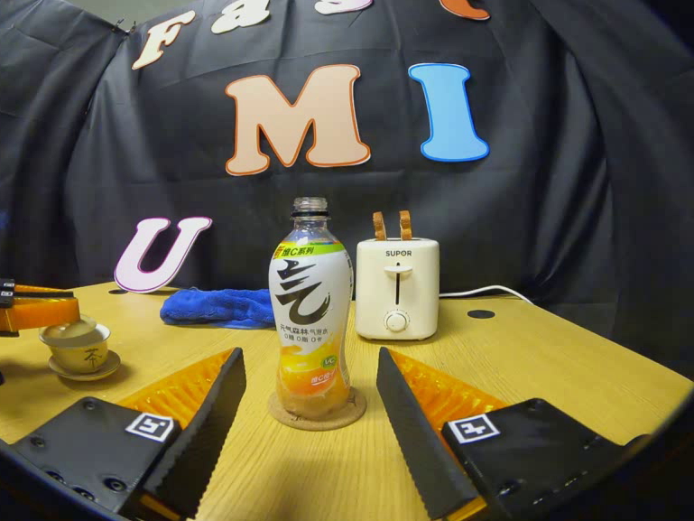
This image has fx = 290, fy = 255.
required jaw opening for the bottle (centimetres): 5.6
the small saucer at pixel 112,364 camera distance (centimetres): 23.4
